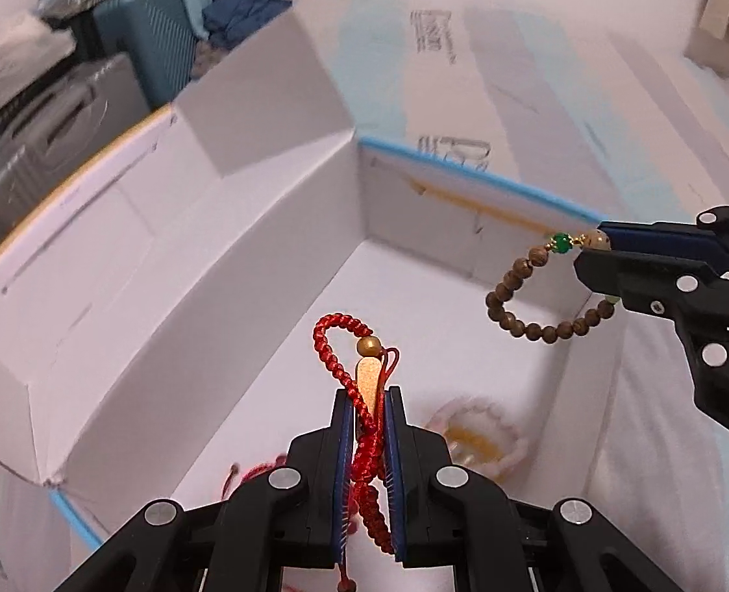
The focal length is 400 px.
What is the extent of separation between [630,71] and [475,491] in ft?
3.609

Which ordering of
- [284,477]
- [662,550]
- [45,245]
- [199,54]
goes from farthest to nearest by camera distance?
[199,54]
[45,245]
[662,550]
[284,477]

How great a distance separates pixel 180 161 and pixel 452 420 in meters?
0.397

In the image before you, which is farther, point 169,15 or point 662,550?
point 169,15

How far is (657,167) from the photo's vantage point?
0.504 metres

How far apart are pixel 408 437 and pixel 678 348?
370 millimetres

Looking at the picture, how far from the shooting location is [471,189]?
28.8 cm

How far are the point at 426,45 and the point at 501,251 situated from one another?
653mm

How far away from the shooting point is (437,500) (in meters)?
0.072

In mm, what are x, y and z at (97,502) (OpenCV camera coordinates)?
(-163, 124, 178)

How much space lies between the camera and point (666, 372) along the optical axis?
291mm

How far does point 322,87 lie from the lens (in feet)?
0.957

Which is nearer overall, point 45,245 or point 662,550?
point 662,550

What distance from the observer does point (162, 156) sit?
1.295 feet

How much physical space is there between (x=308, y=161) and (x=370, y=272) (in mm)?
121

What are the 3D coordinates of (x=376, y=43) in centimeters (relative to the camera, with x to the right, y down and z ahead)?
(2.5, -55.0, 74.2)

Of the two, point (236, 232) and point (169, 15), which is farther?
point (169, 15)

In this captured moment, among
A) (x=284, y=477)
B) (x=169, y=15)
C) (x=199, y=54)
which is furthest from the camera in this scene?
(x=199, y=54)

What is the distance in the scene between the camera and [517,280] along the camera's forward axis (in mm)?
148

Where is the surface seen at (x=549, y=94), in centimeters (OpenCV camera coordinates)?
(34.7, -38.3, 62.6)

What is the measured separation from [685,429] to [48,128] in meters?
0.866

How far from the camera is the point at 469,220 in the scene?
0.310m

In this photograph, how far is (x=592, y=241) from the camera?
0.416 feet
